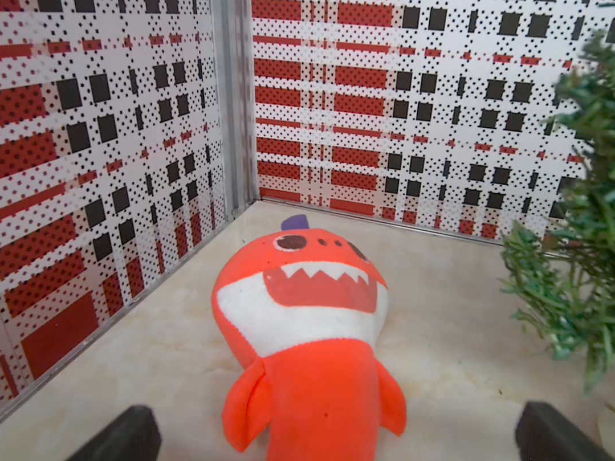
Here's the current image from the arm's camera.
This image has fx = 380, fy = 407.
The along-axis distance from the fingertips to the orange shark plush works out to 9.0cm.
The off-center distance of the orange shark plush from the gripper centerline is 1.7cm to the left.
